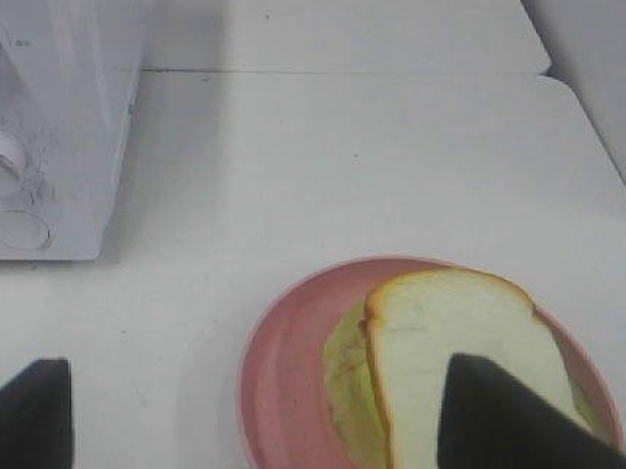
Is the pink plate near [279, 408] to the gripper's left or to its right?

Right

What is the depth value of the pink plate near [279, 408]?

Approx. 42.8cm

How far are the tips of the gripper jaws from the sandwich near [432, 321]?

Approx. 30.8cm

